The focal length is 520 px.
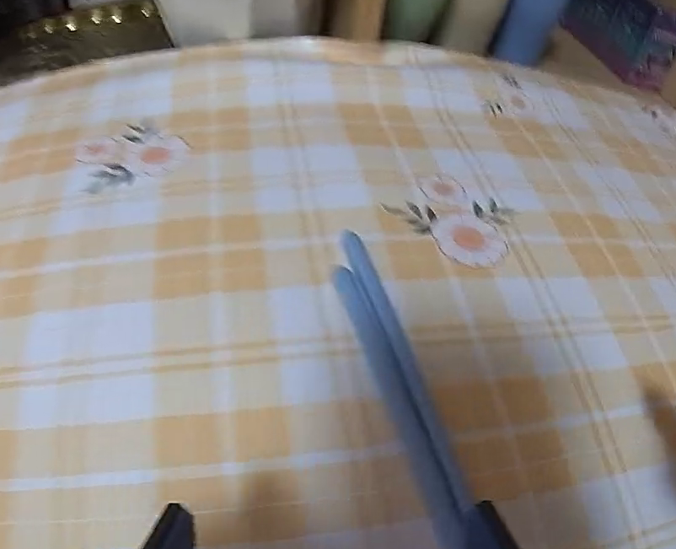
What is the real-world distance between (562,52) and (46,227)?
23.10 inches

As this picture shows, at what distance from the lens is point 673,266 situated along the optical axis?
0.911 ft

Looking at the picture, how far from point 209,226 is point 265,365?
8.3 centimetres

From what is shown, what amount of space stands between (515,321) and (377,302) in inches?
2.60

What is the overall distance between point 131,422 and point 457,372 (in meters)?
0.129

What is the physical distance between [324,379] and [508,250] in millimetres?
124

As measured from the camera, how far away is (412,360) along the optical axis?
20.1cm

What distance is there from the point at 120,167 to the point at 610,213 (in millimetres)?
294

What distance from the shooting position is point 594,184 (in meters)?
0.319

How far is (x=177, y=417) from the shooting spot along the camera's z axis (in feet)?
0.582

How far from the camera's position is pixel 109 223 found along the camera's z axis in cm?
24.0

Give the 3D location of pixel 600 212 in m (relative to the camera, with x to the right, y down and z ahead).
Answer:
(0.164, -0.045, 0.298)

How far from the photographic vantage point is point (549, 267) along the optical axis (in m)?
0.255

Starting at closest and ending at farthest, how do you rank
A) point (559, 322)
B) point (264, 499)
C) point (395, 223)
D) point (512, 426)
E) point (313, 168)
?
point (264, 499), point (512, 426), point (559, 322), point (395, 223), point (313, 168)

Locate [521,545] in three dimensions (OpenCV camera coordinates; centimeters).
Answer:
(6.7, 9.3, 15.8)

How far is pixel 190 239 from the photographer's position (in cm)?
23.7

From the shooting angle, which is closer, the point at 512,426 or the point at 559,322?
the point at 512,426

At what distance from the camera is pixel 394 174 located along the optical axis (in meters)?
0.286

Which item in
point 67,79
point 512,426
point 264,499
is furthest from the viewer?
point 67,79

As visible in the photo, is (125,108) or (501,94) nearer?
(125,108)

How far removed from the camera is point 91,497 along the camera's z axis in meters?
0.152

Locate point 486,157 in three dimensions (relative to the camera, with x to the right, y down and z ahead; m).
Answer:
(0.093, -0.076, 0.315)

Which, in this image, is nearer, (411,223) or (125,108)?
(411,223)
